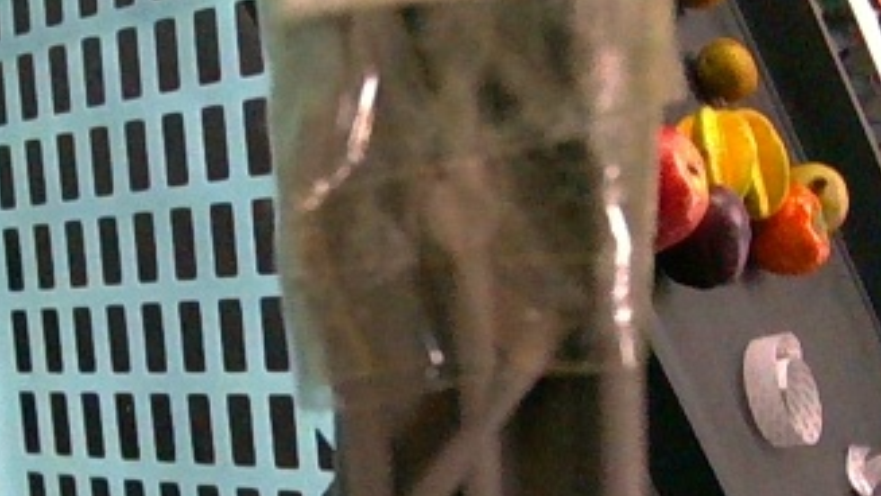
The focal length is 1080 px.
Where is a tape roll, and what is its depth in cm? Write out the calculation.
Pixel: (785, 405)
Edge pixels: (768, 339), (795, 446)
Size in the image = sqrt((795 - 768)^2 + (446 - 339)^2) = 110 px
Physical size: about 10.0 cm
Distance = focal length * physical size / size in the image = 1080 * 10.0 / 110 = 98.2 cm
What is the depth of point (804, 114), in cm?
125.2
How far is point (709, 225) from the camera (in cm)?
85.9
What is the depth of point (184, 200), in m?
0.305
